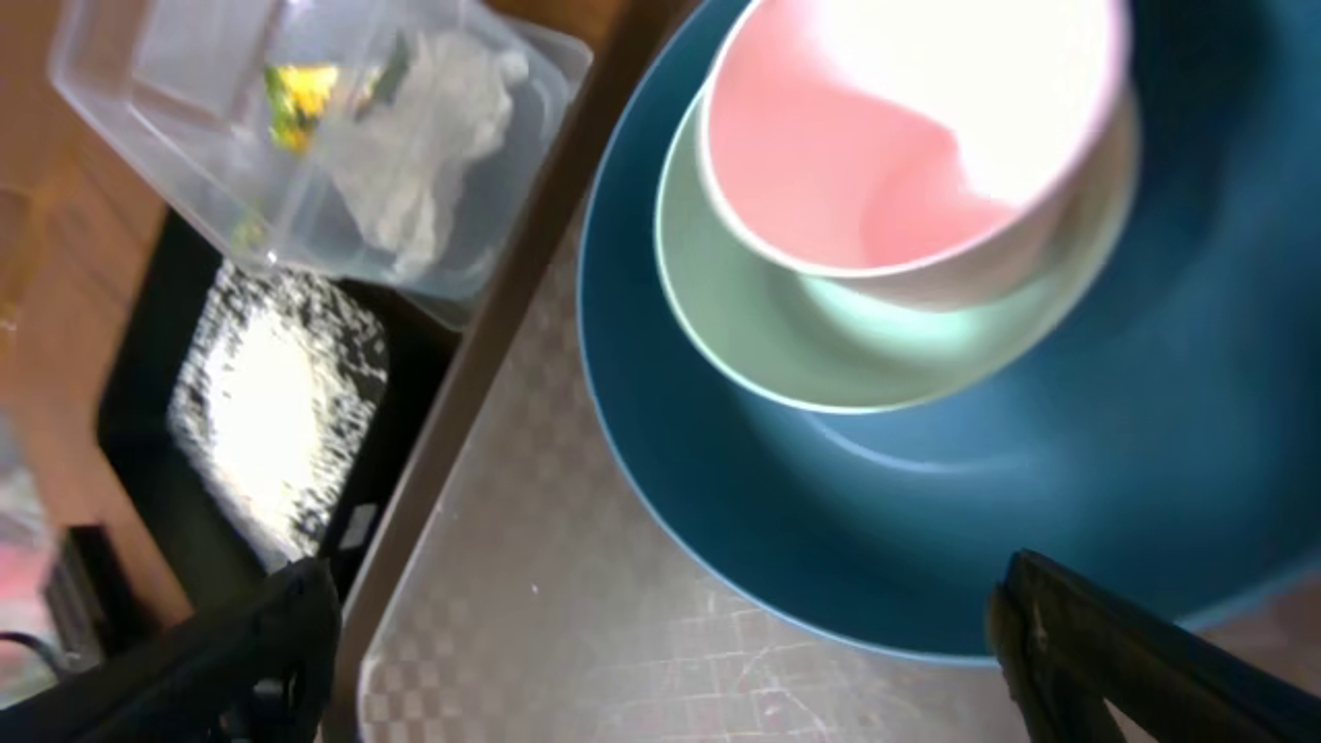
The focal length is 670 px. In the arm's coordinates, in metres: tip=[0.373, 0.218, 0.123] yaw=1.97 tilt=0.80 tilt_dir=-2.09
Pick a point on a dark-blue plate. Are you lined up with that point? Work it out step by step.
Dark-blue plate: at (1121, 457)
Spot straight below the gripper: (861, 555)
Gap right in the image: about 0.063 m
Gap up in the image: about 0.026 m
Image right, in the arm's axes = (cos(yaw), sin(yaw)) = (cos(1.97), sin(1.97)) = (-0.389, 0.921)
Image up, in the arm's axes = (-sin(yaw), cos(yaw)) = (-0.921, -0.389)
Move = gap right * image right + gap up * image up = 0.063 * (-0.389, 0.921) + 0.026 * (-0.921, -0.389) = (-0.048, 0.048) m
Goal = tip + move = (0.373, 0.218) + (-0.048, 0.048) = (0.325, 0.266) m
Length of the move = sqrt((-0.048)^2 + 0.048^2) = 0.068 m
Lined up (within 0.02 m)? 0.068 >= 0.02, so no
